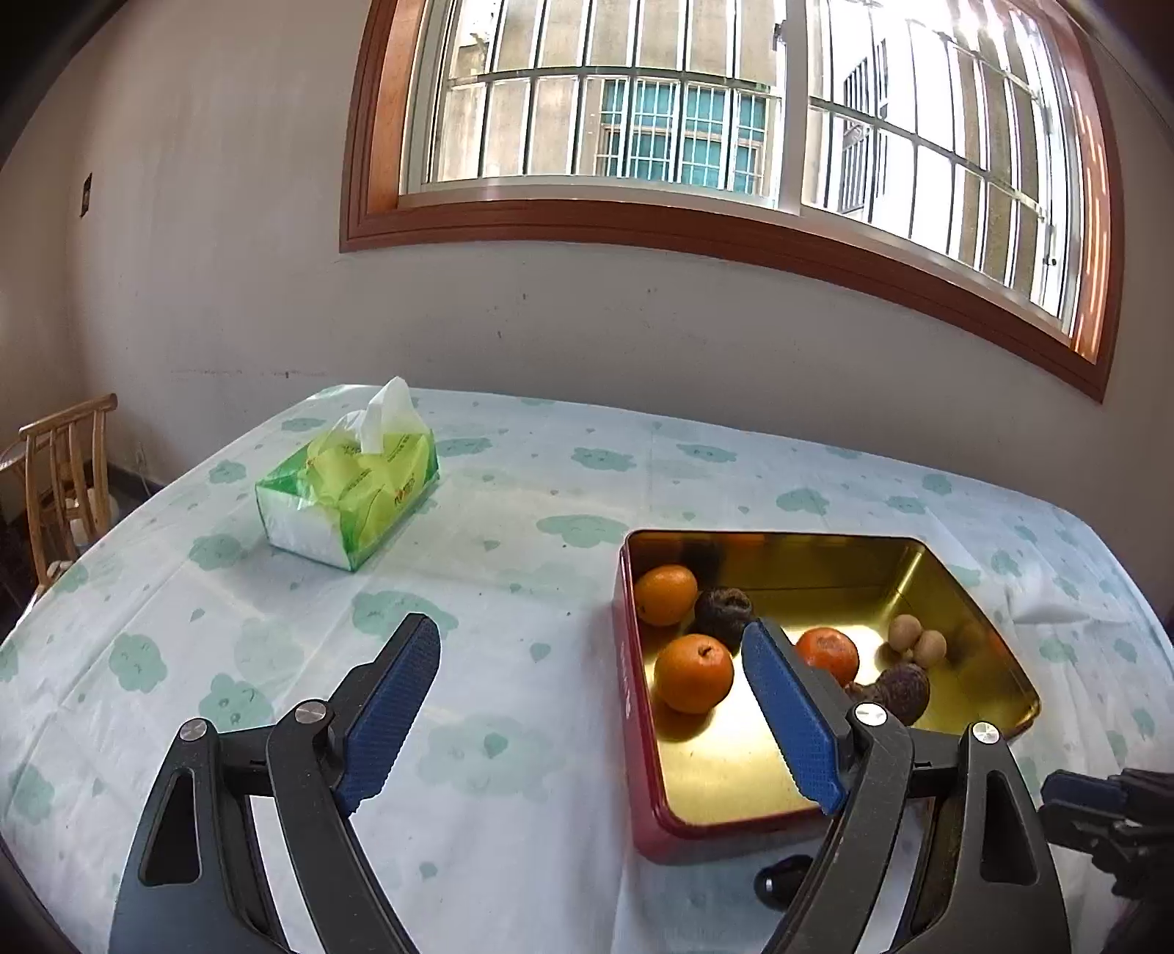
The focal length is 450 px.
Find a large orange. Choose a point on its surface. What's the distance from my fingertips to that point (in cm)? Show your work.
Where the fingertips would meet: pixel (588, 614), depth ≈ 13.1 cm
Large orange: pixel (666, 591), depth ≈ 25.0 cm
Forward = object depth - fingertip depth = 25.0 - 13.1 = 11.9 cm
Right of the fingertips ≈ 4.4 cm
Down from the fingertips ≈ 1.9 cm
Distance = √(forward² + right² + down²) = √(11.9² + 4.4² + 1.9²) = 12.8 cm
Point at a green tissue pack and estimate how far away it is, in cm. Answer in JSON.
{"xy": [332, 501], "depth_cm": 26.0}
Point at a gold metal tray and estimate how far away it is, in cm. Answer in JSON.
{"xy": [723, 770], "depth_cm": 18.1}
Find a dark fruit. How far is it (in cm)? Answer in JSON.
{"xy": [723, 610], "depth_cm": 24.8}
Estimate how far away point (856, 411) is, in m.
0.621
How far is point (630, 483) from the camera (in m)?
0.419
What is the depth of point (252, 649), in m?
0.204
